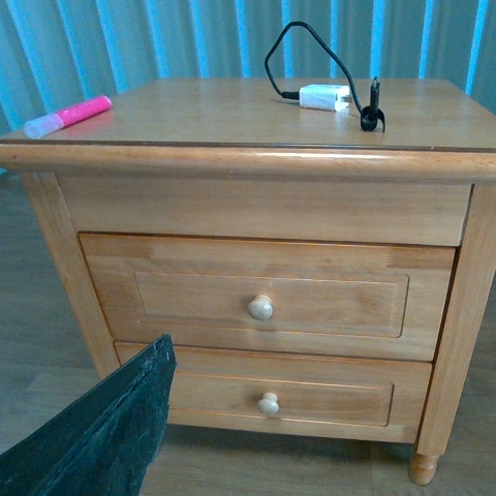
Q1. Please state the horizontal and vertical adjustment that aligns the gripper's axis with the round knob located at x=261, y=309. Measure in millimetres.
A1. Left 50 millimetres, down 189 millimetres.

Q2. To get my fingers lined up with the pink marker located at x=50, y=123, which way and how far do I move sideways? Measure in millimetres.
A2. Left 246 millimetres.

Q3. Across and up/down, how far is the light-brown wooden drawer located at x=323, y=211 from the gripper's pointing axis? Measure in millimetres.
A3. Right 10 millimetres, down 83 millimetres.

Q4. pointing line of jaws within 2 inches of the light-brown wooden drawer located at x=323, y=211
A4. No.

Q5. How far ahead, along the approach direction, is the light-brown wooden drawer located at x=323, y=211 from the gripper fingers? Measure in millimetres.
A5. 264 millimetres.

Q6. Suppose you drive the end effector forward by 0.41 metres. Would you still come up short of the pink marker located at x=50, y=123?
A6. No.

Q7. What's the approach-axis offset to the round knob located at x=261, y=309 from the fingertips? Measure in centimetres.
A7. 25.7 centimetres.

